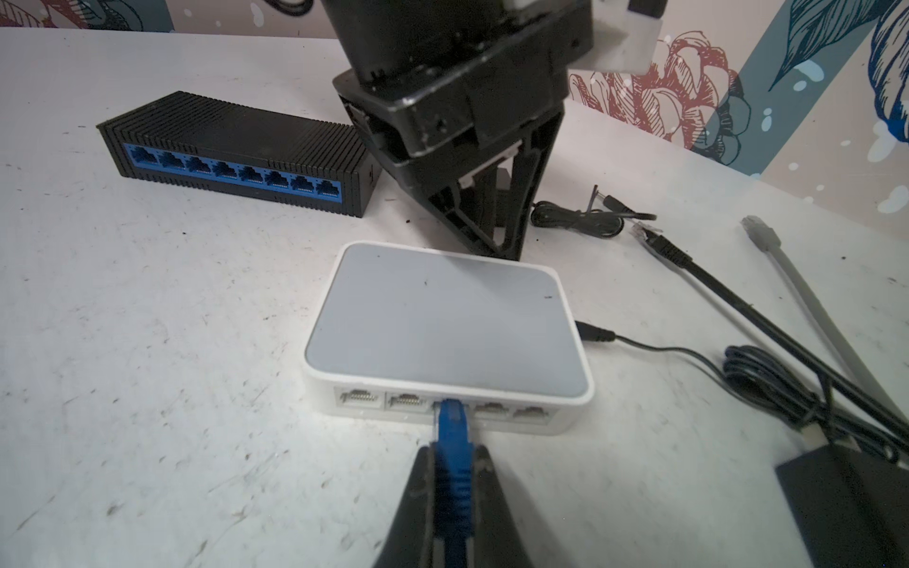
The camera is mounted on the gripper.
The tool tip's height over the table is 1.7 centimeters.
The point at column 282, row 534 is 0.0 centimeters above the table.
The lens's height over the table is 11.7 centimeters.
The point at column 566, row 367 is 2.7 centimeters above the table.
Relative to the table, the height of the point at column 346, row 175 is 2.6 centimeters.
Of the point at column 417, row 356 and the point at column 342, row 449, the point at column 417, row 356 is higher.
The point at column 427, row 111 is 8.9 centimeters above the table.
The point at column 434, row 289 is 2.4 centimeters above the table.
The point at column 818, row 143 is 4.4 centimeters above the table.
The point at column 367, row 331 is 2.3 centimeters above the table.
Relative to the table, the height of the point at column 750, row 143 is 2.2 centimeters.
